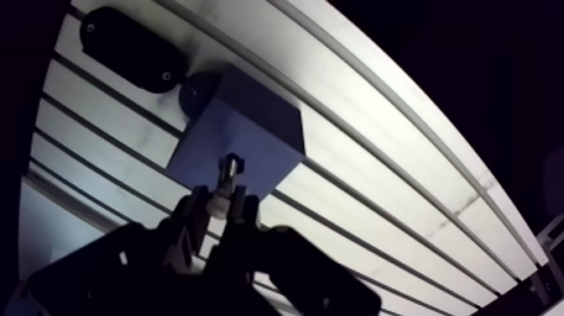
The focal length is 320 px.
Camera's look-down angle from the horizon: 56 deg
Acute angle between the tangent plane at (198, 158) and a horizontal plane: 3 deg
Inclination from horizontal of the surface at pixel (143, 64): 8 deg
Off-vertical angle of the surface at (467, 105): 90 deg
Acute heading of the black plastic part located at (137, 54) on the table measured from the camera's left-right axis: 39 deg
